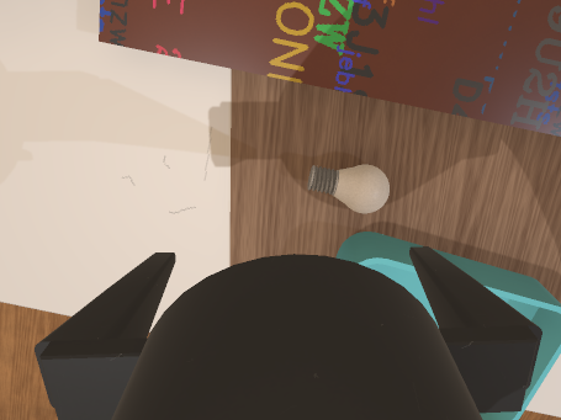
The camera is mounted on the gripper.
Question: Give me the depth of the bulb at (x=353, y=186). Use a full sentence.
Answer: Measured from the camera, the bulb at (x=353, y=186) is 20.1 centimetres away.

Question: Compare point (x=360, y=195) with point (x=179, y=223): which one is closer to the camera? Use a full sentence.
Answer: Of point (x=360, y=195) and point (x=179, y=223), the lower depth value goes to point (x=360, y=195).

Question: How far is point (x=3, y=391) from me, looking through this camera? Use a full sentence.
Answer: Point (x=3, y=391) lies at roughly 134.4 centimetres from the camera.

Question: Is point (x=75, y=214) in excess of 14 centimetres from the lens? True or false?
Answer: true

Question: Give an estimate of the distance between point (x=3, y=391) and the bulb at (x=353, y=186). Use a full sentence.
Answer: The actual distance between point (x=3, y=391) and the bulb at (x=353, y=186) is close to 148.7 centimetres.

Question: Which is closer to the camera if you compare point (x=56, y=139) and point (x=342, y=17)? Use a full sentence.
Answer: Of point (x=56, y=139) and point (x=342, y=17), nearest the camera position is point (x=342, y=17).

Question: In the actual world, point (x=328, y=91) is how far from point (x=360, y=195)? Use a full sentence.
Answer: The vector from point (x=328, y=91) to point (x=360, y=195) has a length of 4.9 centimetres.

